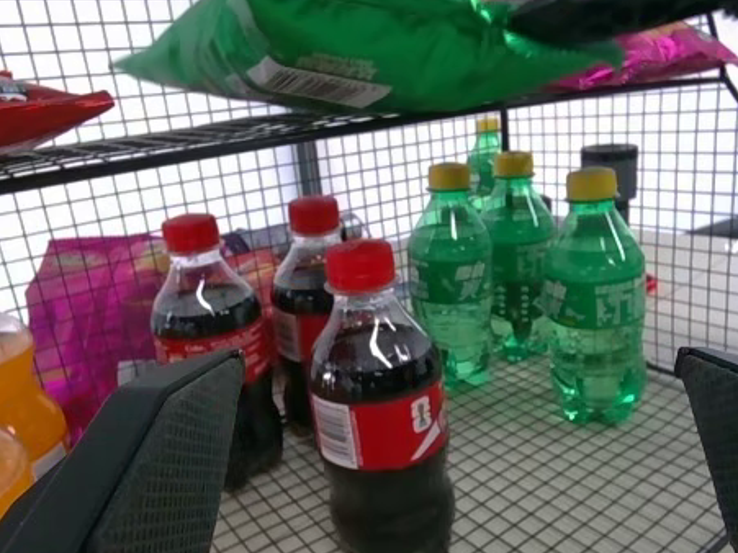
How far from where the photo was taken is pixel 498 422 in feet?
1.330

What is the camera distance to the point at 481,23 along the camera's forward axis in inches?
9.02

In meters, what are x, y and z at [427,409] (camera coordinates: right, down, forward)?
(0.025, 0.057, 0.268)

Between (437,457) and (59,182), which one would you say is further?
(437,457)

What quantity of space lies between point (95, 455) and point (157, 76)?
239 mm

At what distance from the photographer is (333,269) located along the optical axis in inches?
10.50

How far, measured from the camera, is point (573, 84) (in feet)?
0.936

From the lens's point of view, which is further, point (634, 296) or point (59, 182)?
point (634, 296)

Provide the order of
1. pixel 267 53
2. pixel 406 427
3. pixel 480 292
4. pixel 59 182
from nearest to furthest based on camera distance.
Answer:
pixel 59 182 < pixel 267 53 < pixel 406 427 < pixel 480 292

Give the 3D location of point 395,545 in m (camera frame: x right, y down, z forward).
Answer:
(0.012, 0.120, 0.278)

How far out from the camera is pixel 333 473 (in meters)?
0.278

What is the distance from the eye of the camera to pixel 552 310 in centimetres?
38.1

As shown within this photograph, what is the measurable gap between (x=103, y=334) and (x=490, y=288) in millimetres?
260

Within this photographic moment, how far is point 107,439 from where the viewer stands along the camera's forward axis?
70 millimetres

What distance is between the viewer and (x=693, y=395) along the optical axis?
0.317 feet

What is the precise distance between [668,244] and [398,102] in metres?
0.592

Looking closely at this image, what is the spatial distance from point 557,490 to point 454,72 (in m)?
0.224

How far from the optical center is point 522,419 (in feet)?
1.329

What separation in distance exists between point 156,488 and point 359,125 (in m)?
0.204

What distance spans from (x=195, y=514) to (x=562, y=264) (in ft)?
1.060

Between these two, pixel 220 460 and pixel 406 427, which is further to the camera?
pixel 406 427

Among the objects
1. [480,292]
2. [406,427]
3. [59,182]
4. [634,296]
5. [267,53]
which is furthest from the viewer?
[480,292]

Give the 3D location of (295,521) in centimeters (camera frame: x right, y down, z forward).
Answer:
(-3.9, 13.0, 33.4)
